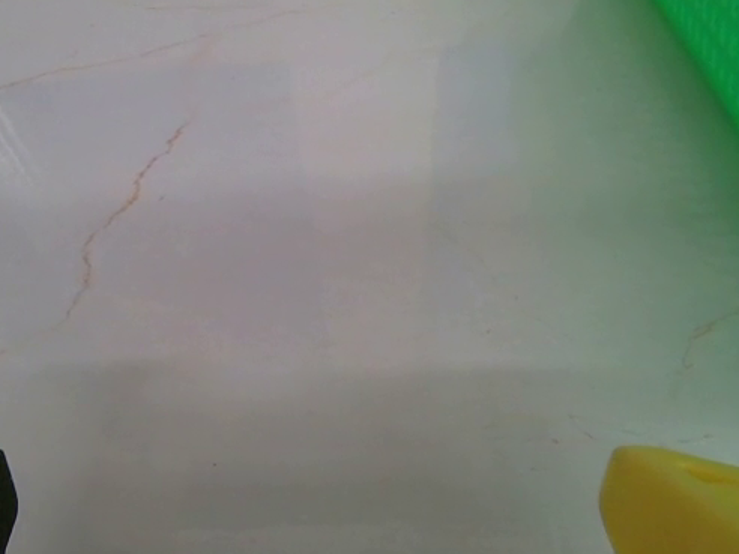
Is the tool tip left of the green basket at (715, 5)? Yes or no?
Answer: Yes.
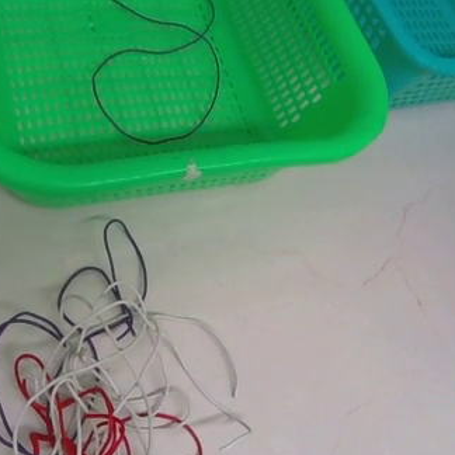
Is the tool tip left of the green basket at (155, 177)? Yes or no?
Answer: No.
